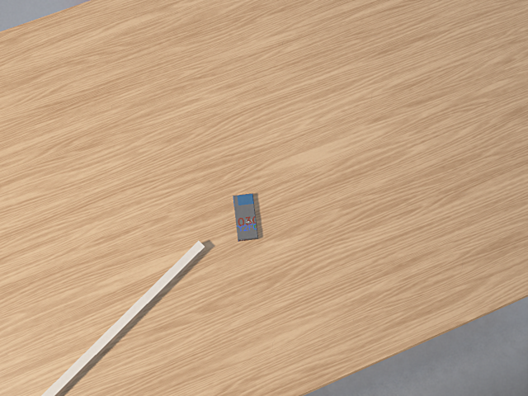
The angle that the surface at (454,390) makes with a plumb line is 90 degrees.
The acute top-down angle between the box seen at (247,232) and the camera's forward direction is 4 degrees.
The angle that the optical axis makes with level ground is 72 degrees.
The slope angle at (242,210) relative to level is 0 degrees.
